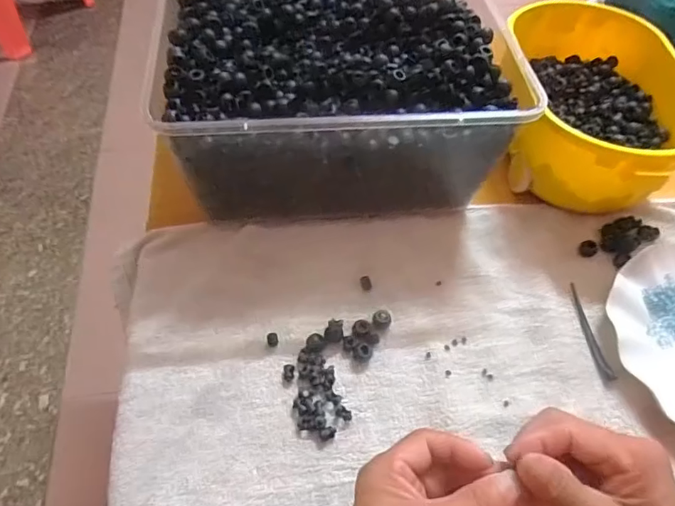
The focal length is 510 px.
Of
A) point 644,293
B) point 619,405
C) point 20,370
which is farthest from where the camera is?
point 20,370

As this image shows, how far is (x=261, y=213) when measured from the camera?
0.475 metres

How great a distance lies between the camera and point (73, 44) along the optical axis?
4.964ft

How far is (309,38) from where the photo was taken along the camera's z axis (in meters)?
0.486

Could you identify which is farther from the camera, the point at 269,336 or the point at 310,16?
the point at 310,16

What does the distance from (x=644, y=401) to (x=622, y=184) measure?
7.14 inches

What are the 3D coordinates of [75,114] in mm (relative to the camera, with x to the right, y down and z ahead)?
(-670, -355, 1311)

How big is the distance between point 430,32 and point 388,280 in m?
0.241

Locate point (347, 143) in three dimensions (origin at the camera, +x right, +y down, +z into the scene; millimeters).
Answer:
(8, -86, 403)

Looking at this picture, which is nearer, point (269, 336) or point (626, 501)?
point (626, 501)

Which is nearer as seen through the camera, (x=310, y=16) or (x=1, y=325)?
(x=310, y=16)

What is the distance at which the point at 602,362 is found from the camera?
420mm

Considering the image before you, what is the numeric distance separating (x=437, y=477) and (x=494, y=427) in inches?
3.21

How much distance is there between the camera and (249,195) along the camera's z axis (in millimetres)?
453

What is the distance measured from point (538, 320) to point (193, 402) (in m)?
0.289

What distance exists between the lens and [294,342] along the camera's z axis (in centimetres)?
41.5

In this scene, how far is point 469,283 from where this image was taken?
0.460 m

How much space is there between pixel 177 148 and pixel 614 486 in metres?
0.360

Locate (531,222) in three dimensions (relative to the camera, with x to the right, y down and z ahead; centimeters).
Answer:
(18.9, -3.0, 50.1)

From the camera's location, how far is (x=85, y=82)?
4.521 feet

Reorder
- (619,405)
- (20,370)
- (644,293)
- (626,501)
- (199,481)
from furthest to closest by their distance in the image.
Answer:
(20,370), (644,293), (619,405), (199,481), (626,501)

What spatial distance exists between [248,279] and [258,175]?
0.093 metres

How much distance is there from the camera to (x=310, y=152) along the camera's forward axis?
0.405 m
